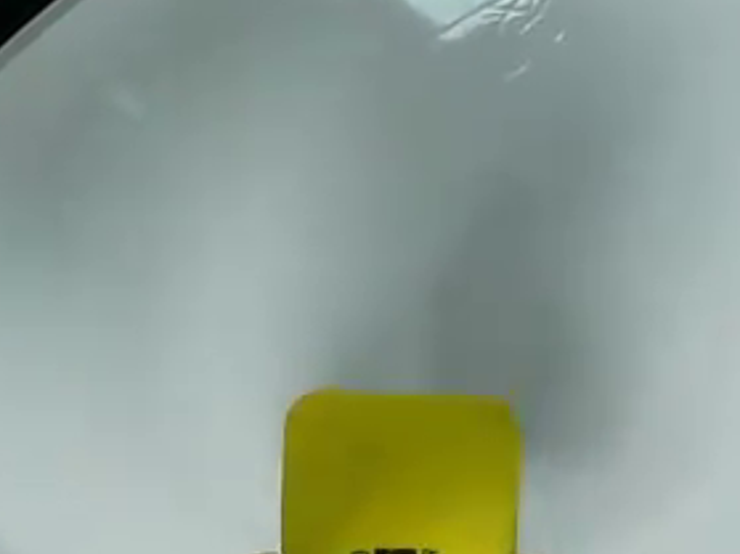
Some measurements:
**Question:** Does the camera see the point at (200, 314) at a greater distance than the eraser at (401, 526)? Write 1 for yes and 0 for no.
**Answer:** 1

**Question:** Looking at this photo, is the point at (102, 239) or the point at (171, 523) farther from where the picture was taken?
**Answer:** The point at (102, 239).

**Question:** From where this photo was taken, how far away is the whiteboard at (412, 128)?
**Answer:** 198 mm.

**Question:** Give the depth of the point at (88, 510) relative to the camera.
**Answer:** 167 mm.

